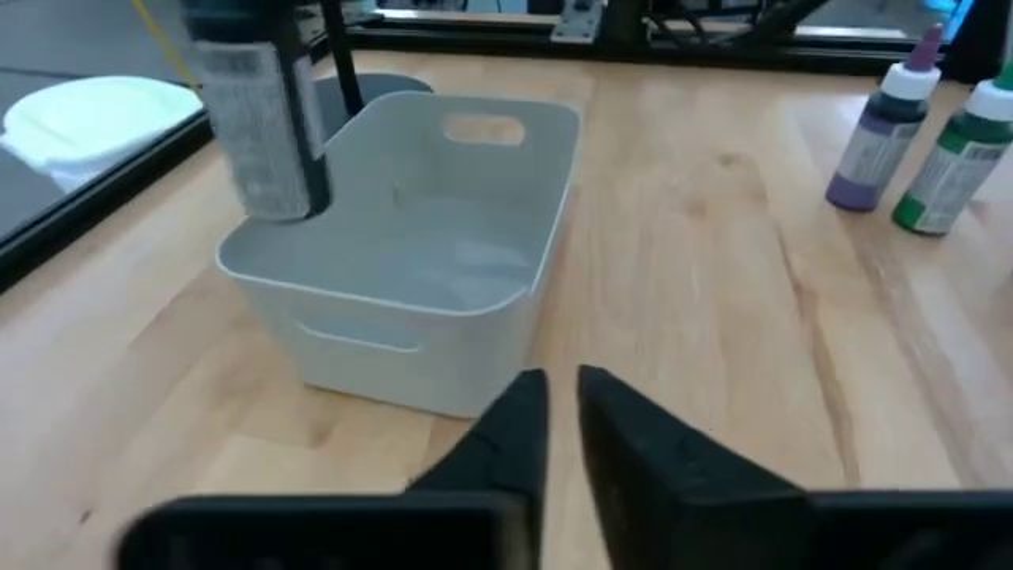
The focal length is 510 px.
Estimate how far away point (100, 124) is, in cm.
103.7
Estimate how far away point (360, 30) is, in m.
0.66
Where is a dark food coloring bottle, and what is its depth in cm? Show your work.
Position in the image: (895, 111)
Endpoints: (866, 103), (915, 131)
Size in the image = sqrt((915 - 866)^2 + (131 - 103)^2) = 56 px
Real size ≈ 3.5 cm
Distance from the camera = focal length * real size / size in the image = 510 * 3.5 / 56 = 31.9 cm
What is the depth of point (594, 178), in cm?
41.3
